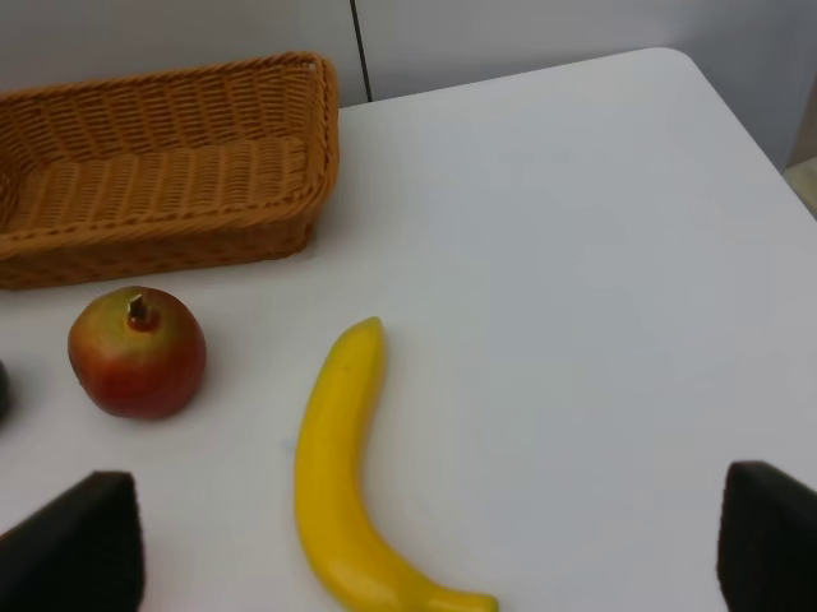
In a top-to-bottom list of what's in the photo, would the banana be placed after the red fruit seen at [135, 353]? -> Yes.
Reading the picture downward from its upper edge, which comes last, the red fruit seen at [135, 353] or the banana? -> The banana.
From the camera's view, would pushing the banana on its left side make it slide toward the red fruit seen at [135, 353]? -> No.
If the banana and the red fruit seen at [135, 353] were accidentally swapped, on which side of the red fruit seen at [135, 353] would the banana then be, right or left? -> Left.
